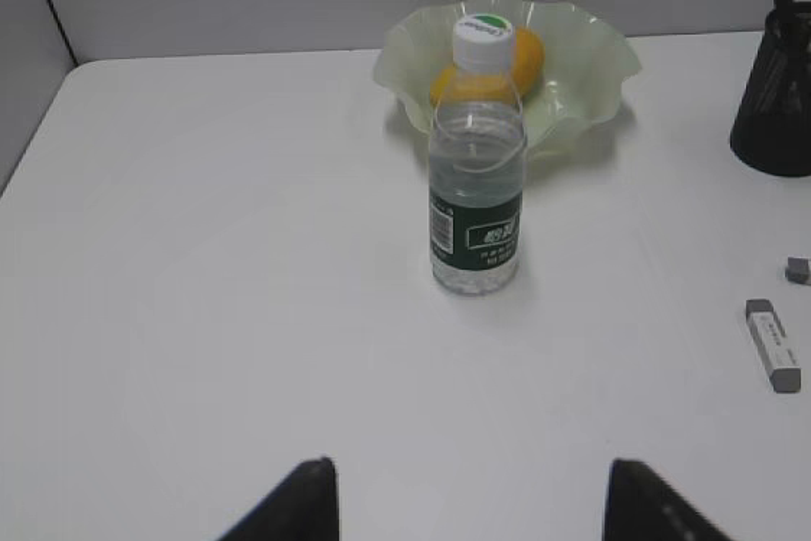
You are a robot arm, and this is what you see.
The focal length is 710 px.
Which word wrongly describes where the bottle seen at column 476, row 150 is relative to the grey-and-white eraser seen at column 765, row 328, right or left?
A. right B. left
A
In a horizontally flipped copy of this photo, is the grey-and-white eraser seen at column 765, row 328 to the left or right of the bottle seen at column 476, row 150?
A. left B. right
A
